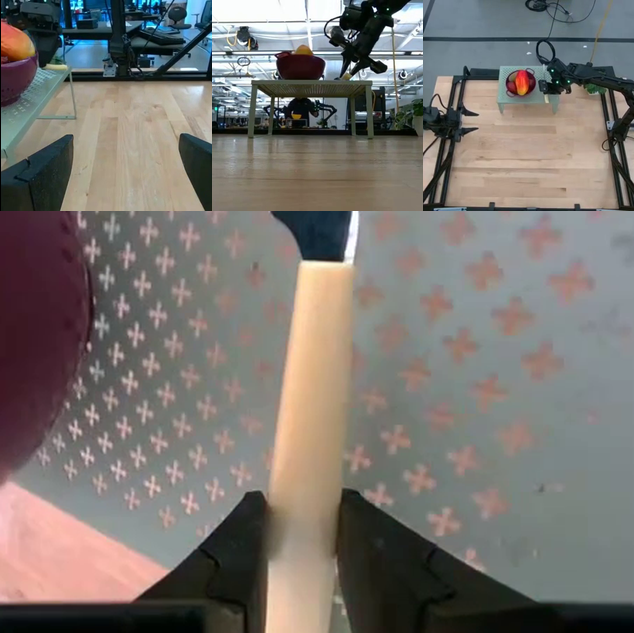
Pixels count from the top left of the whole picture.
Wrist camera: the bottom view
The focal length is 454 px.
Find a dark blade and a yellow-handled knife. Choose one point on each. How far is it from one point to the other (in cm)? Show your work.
Dark blade: pixel (315, 214), depth ≈ 10.7 cm
Yellow-handled knife: pixel (306, 417), depth ≈ 9.2 cm
Gap across the image ≈ 4.9 cm
Depth gap = 10.7 − 9.2 = 1.5 cm
Distance = √(gap across the image² + depth gap²) = √(4.9² + 1.5²) = 5.1 cm
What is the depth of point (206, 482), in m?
0.143
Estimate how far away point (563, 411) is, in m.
0.092
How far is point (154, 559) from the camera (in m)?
0.161
